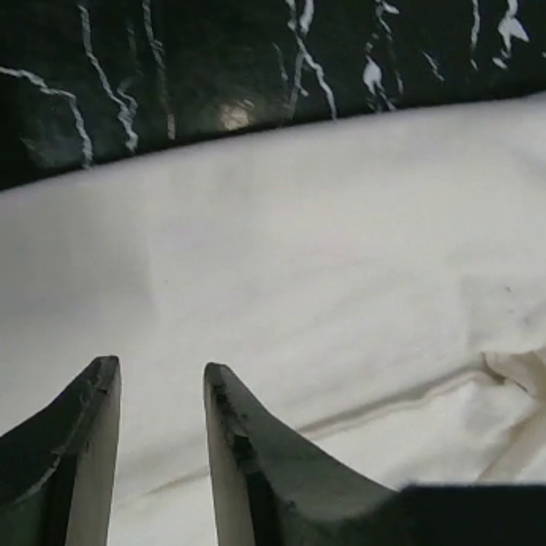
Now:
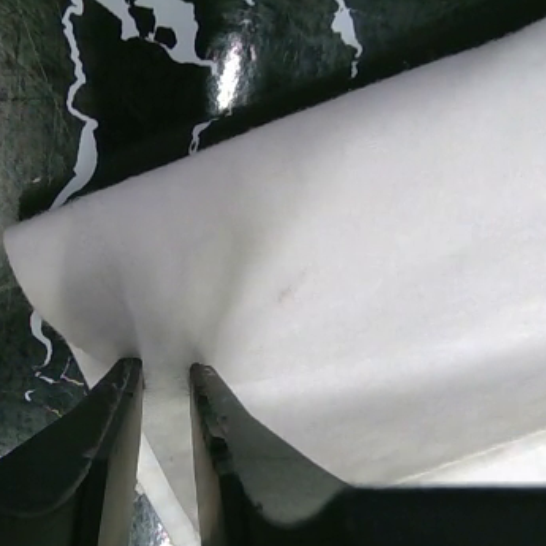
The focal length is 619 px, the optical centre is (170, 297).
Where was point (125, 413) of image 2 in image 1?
on the gripper
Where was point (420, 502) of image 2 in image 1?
on the gripper
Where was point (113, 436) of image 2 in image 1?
on the gripper
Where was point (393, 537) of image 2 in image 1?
on the gripper
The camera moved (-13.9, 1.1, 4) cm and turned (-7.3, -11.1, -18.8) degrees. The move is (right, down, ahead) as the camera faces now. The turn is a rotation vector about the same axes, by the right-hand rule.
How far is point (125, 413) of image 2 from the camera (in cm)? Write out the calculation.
Same point in image 1: it moves with the camera, so can't triangulate
Depth by eye ≈ 11.9 cm
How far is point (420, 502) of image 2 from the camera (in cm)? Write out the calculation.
Same point in image 1: it moves with the camera, so can't triangulate
Depth by eye ≈ 3.3 cm
